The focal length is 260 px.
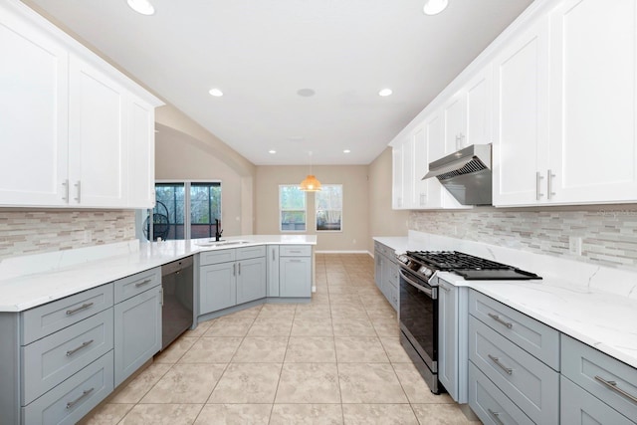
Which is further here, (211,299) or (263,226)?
(263,226)

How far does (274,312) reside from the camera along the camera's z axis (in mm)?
3432

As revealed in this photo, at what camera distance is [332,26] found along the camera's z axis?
1961 mm

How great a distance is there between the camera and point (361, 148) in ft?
19.5

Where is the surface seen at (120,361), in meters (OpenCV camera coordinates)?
(-1.36, 1.03, 1.81)

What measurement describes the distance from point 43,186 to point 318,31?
209 cm

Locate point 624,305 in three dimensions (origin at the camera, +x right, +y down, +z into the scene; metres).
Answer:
(1.43, 0.43, 1.23)

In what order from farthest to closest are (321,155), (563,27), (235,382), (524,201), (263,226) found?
(263,226)
(321,155)
(235,382)
(524,201)
(563,27)

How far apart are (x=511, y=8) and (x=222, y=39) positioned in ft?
6.89

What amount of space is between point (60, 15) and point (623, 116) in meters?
3.38

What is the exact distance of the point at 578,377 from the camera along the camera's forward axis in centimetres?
97

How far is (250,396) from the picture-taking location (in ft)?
6.19

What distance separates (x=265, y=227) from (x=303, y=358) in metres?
6.00

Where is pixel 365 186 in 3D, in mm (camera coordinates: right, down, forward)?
(1455, -796, 8086)

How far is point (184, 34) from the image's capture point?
2061 millimetres

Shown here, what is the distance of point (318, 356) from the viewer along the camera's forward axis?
7.86 feet

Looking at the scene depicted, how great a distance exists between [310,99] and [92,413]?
3407 mm

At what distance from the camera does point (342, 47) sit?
221 centimetres

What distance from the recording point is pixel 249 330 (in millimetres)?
2898

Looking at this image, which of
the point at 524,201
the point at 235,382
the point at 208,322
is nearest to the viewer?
the point at 524,201

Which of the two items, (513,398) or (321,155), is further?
(321,155)

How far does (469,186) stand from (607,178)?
1.10 metres
